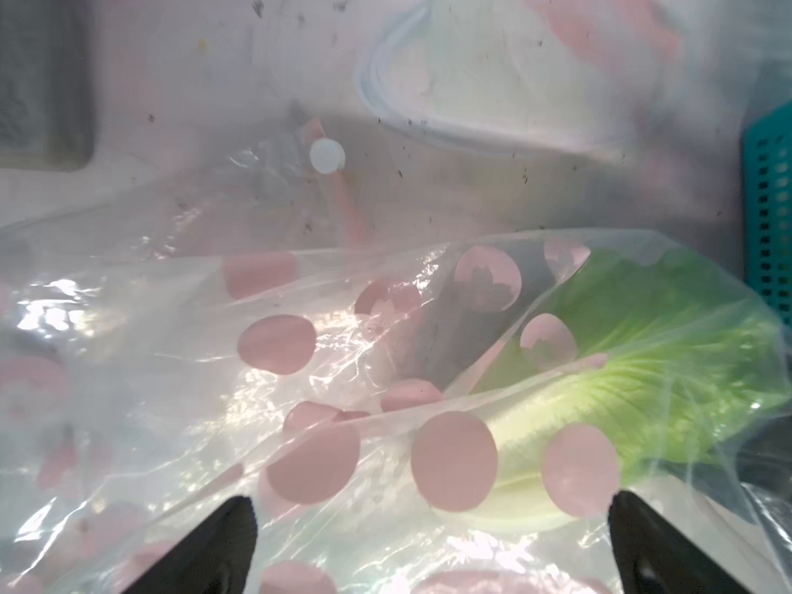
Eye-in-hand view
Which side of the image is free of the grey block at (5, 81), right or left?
right
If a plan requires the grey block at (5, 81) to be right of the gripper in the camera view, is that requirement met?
no
